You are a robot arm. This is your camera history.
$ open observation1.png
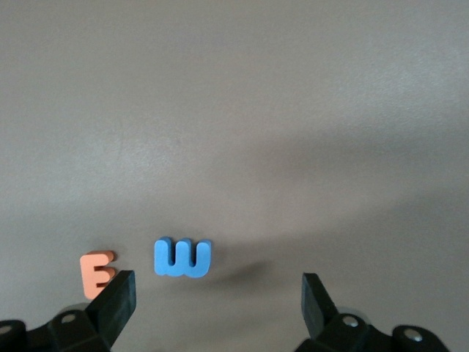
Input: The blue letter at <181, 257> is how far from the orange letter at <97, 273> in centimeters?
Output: 6.0 centimeters
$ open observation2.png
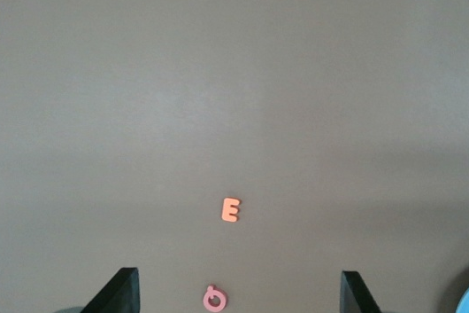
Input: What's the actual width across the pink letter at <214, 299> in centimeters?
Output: 3.5 centimeters
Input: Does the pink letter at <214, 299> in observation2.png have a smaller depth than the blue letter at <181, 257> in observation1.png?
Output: no
